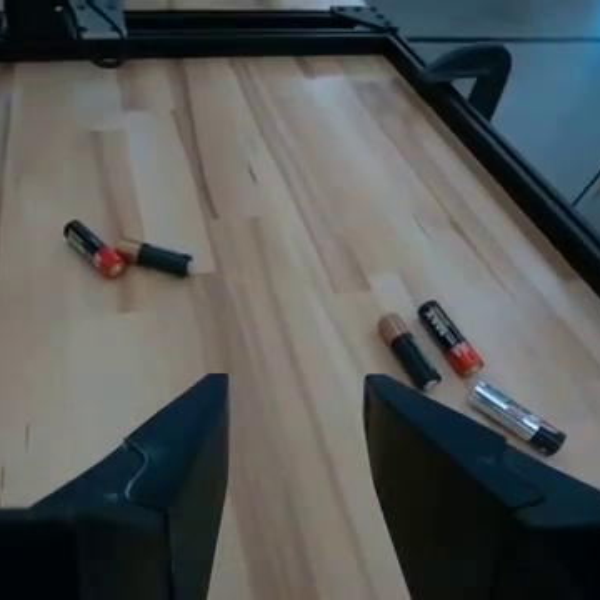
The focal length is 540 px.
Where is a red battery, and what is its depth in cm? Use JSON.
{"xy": [449, 340], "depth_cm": 31.0}
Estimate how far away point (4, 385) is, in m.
0.28
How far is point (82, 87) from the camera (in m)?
0.49
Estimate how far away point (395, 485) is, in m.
0.09
